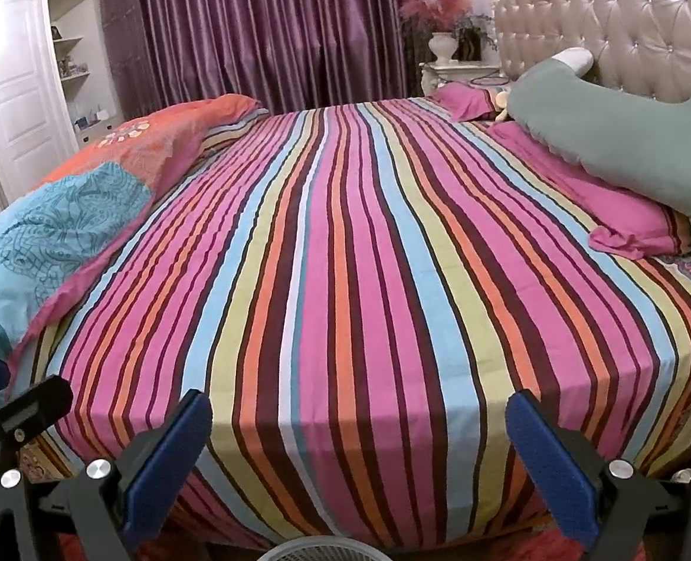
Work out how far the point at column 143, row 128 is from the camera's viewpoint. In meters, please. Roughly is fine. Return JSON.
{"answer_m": 1.00}

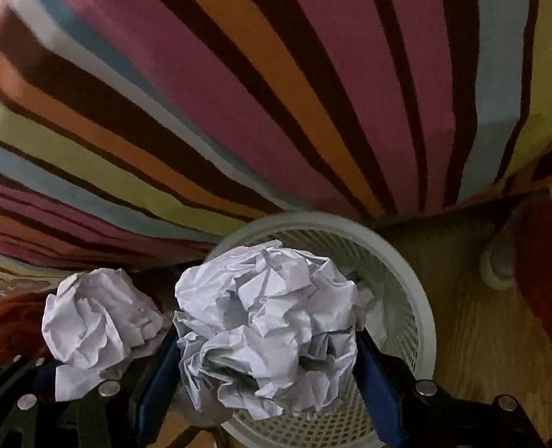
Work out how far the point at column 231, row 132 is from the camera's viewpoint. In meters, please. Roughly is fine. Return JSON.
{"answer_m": 0.14}

